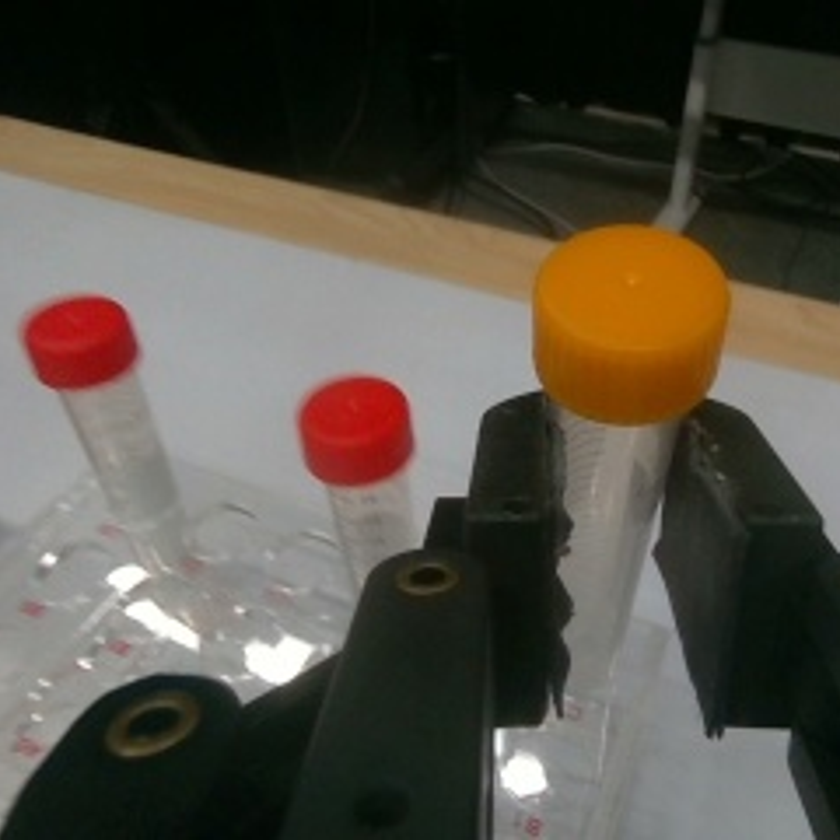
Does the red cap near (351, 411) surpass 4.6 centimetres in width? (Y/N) N
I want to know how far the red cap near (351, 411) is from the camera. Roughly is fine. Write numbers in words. fourteen centimetres
